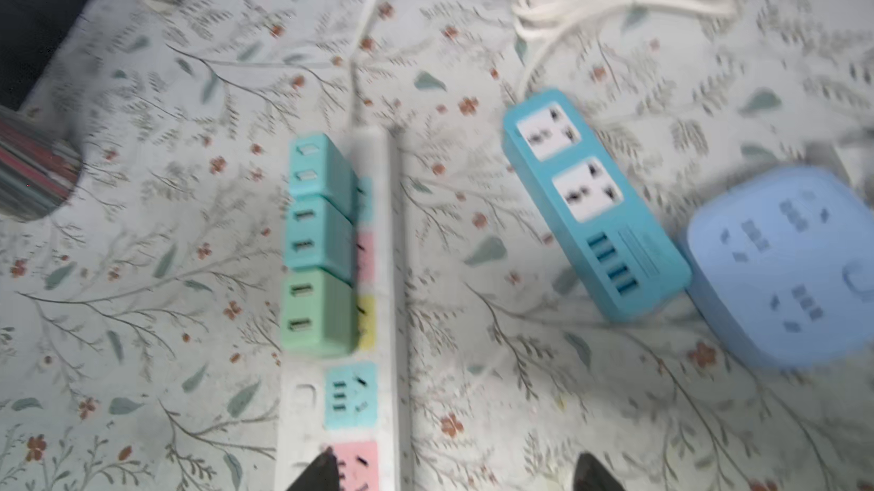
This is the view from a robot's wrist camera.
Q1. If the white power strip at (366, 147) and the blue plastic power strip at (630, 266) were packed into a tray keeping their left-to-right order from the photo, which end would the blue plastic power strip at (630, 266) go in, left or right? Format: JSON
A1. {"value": "right"}

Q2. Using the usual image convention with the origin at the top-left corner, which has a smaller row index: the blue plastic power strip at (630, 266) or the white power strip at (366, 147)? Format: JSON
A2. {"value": "the white power strip"}

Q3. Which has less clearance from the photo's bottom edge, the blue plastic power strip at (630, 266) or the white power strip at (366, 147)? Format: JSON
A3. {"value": "the blue plastic power strip"}

